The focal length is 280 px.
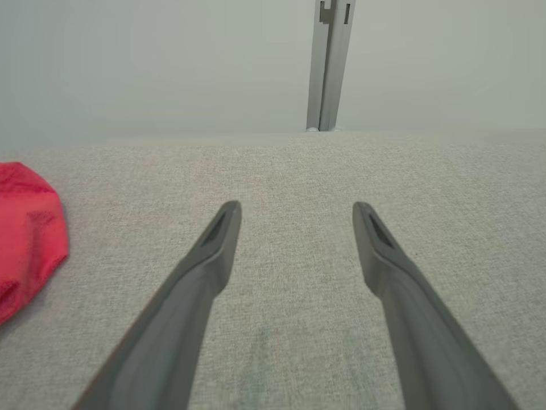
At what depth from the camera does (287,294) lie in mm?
170

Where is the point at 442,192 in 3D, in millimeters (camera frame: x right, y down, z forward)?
(158, -12, 247)

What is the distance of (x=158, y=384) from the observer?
2.16 inches

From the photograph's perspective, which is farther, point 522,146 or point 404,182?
point 522,146

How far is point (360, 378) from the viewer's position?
0.136 m

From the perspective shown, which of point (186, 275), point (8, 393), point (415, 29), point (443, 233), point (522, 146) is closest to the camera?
point (186, 275)

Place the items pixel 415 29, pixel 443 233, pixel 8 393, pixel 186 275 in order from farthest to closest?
pixel 415 29
pixel 443 233
pixel 8 393
pixel 186 275

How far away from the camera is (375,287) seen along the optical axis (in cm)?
8.4

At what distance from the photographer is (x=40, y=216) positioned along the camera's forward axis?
194 mm

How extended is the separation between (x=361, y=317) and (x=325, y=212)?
0.089m

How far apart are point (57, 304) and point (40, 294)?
0.017m

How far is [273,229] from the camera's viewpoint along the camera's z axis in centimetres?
21.2

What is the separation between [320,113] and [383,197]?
0.471m

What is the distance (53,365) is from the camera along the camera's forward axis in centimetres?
14.2

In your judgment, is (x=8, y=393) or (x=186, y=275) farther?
(x=8, y=393)

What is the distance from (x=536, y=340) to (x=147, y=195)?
0.291 metres

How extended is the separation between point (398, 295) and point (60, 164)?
0.346 m

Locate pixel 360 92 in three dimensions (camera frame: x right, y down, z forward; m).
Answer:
(0.206, -0.265, 0.630)

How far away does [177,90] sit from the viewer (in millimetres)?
575

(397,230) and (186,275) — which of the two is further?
(397,230)

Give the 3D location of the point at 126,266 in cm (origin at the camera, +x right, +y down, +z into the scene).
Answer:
(-9.6, 4.1, 18.7)

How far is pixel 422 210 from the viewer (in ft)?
0.742
